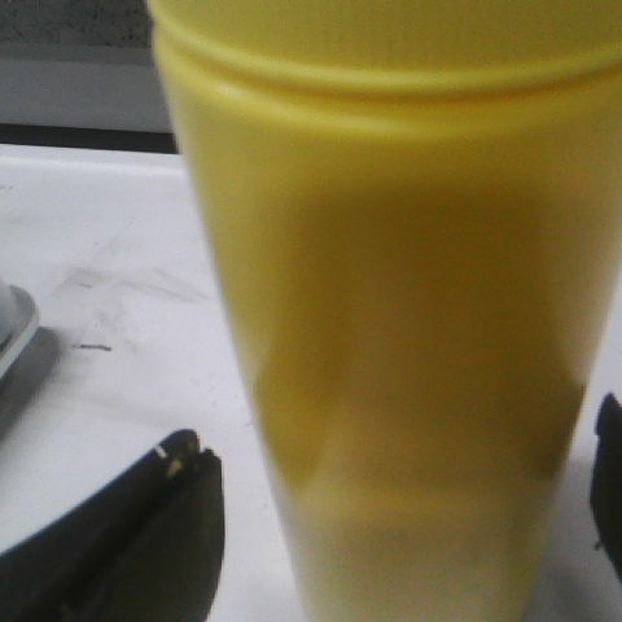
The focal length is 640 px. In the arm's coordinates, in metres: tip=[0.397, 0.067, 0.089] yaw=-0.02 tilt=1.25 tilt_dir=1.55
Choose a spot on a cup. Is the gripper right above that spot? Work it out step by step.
Cup: pixel (417, 174)
Spot straight below the gripper: (406, 471)
Offset right in the image ≈ 0.002 m
Offset up in the image ≈ -0.006 m, after correcting for the viewing angle (in raw pixels, the point is above the landing spot)
Image right, in the arm's axes = (cos(yaw), sin(yaw)) = (cos(-0.02), sin(-0.02)) = (1.000, -0.020)
Image up, in the arm's axes = (-sin(yaw), cos(yaw)) = (0.020, 1.000)
Move = offset right × image right + offset up × image up = 0.002 × (1.000, -0.020) + (-0.006) × (0.020, 1.000) = (0.002, -0.006) m
New position = tip + move = (0.397, 0.067) + (0.002, -0.006) = (0.399, 0.061) m
Distance to move = √(0.002² + (-0.006)²) = 0.006 m
Lined up (within 0.02 m)? 0.006 < 0.02, so yes
